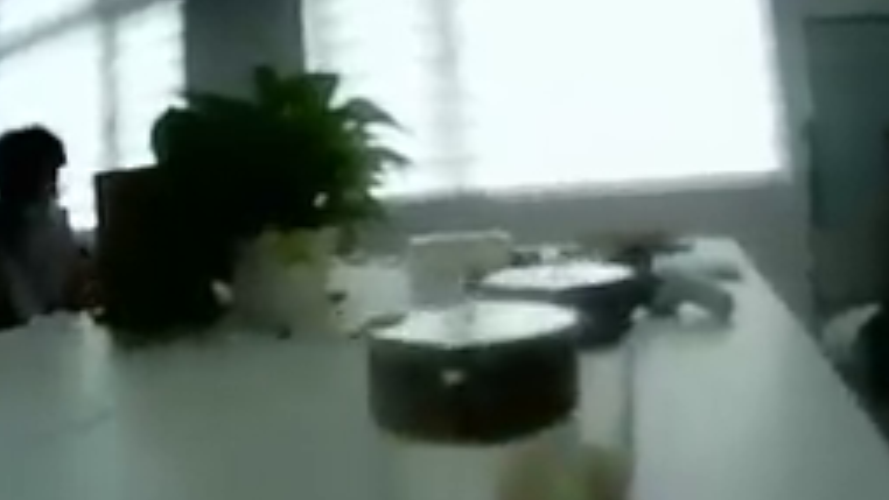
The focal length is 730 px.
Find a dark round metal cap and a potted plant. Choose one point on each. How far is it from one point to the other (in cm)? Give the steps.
Dark round metal cap: at (481, 372), depth ~ 16.5 cm
Potted plant: at (271, 169), depth ~ 101.6 cm
Difference across the image ~ 23.5 cm
Depth difference = 101.6 - 16.5 = 85.1 cm
Straight-line distance = sqrt(difference across the image**2 + depth difference**2) = sqrt(23.5**2 + 85.1**2) = 88.3 cm
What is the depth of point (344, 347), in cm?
81.9
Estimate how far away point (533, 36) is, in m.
2.469
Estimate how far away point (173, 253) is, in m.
1.096
